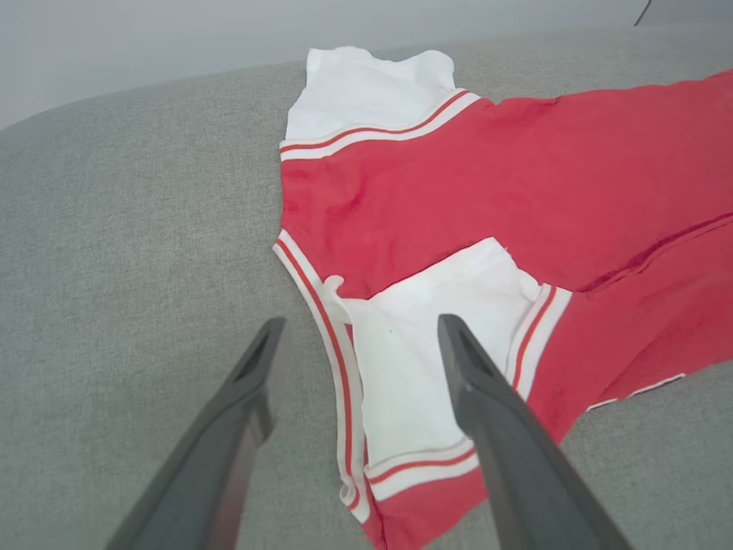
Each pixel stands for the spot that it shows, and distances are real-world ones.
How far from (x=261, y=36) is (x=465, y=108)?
0.35 metres

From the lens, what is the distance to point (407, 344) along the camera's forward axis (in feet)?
0.68

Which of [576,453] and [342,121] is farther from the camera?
[342,121]

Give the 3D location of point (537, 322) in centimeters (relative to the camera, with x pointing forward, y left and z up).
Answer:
(21.5, -10.0, -2.8)

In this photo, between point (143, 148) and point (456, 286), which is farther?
point (143, 148)

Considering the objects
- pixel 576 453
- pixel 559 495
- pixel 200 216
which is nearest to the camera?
pixel 559 495

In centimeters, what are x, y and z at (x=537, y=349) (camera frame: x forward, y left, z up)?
(21.0, -9.8, -4.3)

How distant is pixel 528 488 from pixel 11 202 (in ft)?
1.27

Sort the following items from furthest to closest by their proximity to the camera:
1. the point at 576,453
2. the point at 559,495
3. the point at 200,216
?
the point at 200,216 → the point at 576,453 → the point at 559,495

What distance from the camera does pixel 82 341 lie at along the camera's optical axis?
0.756 ft

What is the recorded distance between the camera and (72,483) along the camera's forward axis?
0.650ft

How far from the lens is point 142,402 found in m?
0.21

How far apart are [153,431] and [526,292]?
23.0cm

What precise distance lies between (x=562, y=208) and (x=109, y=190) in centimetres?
33.3

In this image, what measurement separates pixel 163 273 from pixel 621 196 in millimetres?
329

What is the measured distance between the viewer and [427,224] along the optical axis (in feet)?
0.85

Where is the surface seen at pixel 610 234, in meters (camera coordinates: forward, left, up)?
(0.259, -0.171, 0.029)

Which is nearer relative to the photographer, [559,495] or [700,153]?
[559,495]

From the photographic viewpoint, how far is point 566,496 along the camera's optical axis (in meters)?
0.06

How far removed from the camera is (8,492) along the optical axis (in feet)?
0.65

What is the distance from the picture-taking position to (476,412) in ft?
0.25

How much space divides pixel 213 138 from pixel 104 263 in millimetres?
126

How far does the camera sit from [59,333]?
23.4 cm
